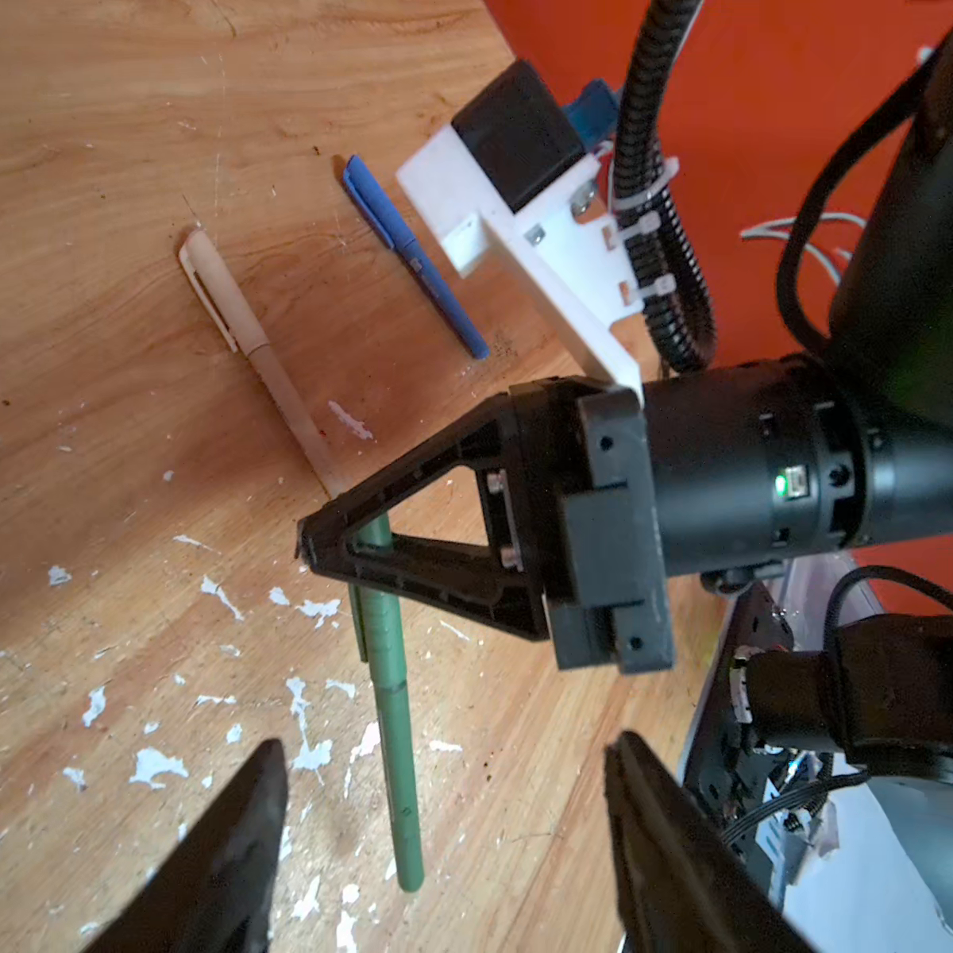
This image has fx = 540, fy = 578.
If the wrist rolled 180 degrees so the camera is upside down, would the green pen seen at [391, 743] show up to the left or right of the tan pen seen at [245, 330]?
Left

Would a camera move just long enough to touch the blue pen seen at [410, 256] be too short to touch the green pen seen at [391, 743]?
No

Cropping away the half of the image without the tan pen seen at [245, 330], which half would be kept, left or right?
Left

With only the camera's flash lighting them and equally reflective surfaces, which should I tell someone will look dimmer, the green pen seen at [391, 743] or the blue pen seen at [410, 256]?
The blue pen

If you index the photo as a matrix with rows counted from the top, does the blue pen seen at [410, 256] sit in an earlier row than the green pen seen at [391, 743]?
Yes

